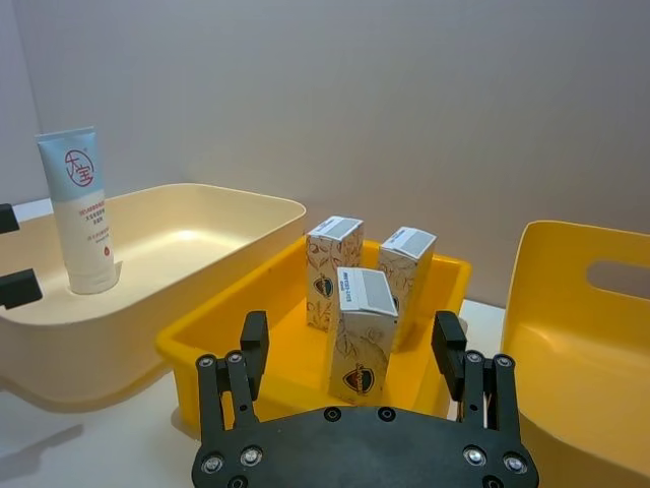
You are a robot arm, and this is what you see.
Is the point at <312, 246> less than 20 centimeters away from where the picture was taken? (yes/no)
No.

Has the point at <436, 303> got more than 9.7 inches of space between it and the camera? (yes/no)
Yes.

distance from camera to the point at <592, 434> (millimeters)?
Roughly 296 millimeters from the viewpoint.

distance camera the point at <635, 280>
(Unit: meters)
About 0.391 meters.

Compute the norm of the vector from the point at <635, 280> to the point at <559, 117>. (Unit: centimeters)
It's about 17.8 centimeters.

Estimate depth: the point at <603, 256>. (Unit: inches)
It's 14.4 inches away.

